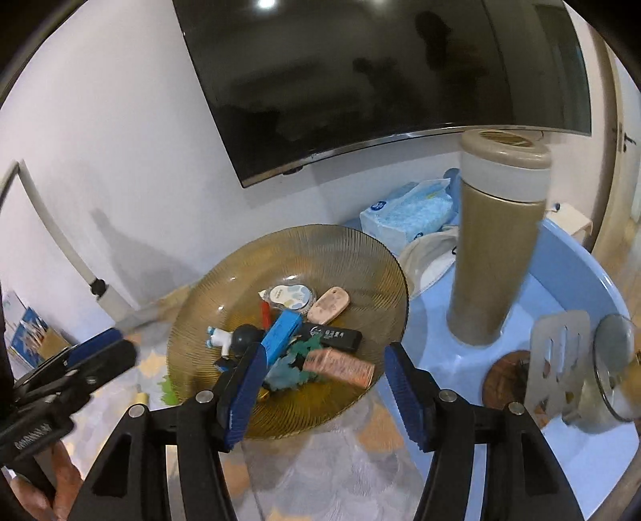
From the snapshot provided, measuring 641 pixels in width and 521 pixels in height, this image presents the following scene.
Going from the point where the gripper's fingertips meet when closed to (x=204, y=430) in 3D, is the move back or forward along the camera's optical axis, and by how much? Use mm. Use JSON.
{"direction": "back", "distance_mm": 69}

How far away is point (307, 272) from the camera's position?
0.331 metres

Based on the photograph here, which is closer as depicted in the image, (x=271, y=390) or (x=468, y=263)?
(x=468, y=263)

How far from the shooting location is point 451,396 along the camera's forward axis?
0.075 m

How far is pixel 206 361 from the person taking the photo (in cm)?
26.3

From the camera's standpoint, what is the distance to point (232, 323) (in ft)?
1.032

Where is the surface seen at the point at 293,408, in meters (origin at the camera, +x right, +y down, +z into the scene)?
(-0.030, 0.127, 0.227)

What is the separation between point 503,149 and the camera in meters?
0.100

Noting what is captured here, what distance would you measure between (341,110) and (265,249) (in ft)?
0.683

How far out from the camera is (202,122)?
275mm

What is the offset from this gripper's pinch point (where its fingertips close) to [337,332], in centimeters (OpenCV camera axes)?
(1.4, 1.5, 12.7)

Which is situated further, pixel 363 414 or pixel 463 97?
pixel 463 97

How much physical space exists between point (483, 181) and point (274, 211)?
342 millimetres

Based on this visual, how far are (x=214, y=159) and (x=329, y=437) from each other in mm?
394

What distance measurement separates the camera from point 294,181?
0.378 m

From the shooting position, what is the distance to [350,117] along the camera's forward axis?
9.43 inches

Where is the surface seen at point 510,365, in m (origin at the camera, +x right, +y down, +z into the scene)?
(0.189, 0.083, 0.187)

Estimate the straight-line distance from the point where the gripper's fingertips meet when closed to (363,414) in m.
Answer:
0.124

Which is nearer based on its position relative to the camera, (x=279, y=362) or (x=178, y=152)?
(x=279, y=362)

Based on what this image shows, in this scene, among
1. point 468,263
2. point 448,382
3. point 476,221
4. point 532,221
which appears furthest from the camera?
point 448,382

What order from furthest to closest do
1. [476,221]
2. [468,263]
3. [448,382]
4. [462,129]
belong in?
[462,129] > [448,382] > [468,263] > [476,221]

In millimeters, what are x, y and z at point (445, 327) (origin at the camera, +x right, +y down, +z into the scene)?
(137, 49, 253)

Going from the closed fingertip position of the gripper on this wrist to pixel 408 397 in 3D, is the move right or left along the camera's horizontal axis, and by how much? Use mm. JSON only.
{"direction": "right", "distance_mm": 31}

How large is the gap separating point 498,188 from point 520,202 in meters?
0.017

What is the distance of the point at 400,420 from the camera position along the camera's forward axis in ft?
0.641

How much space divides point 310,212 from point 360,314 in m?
0.219

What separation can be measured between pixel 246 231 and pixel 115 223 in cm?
25.7
